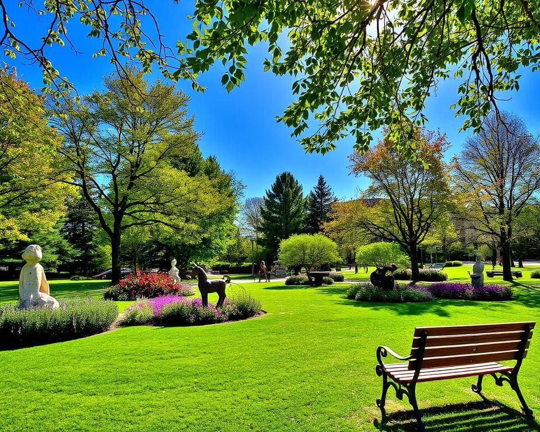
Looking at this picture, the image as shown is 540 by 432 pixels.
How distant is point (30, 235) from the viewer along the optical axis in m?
30.1

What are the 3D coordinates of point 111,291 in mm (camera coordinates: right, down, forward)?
(-8283, 3958, 15109)

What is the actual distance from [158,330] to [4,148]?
1555 centimetres

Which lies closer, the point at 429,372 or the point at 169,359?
the point at 429,372

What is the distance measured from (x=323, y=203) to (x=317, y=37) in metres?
49.2

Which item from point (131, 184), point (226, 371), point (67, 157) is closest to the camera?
point (226, 371)

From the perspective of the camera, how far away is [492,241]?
2333cm

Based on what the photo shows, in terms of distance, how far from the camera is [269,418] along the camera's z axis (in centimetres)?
347

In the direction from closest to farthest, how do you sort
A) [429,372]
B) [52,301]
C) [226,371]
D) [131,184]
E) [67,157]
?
[429,372] < [226,371] < [52,301] < [67,157] < [131,184]

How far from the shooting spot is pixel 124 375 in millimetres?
4840

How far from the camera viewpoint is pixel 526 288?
55.7 feet

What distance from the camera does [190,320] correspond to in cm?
895

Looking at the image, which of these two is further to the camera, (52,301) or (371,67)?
(52,301)

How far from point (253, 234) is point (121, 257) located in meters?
24.7

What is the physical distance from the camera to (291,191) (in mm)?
45281

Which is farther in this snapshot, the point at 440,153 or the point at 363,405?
the point at 440,153

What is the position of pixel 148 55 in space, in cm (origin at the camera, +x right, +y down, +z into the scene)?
(-199, -262, 473)

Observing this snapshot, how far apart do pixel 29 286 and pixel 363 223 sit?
19460 mm

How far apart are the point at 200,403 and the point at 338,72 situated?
18.2ft

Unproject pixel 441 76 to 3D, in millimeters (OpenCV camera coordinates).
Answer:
(3681, -2995, 6188)

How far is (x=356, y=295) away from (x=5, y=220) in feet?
66.9

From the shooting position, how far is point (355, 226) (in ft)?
72.2

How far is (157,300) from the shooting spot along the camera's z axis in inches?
460
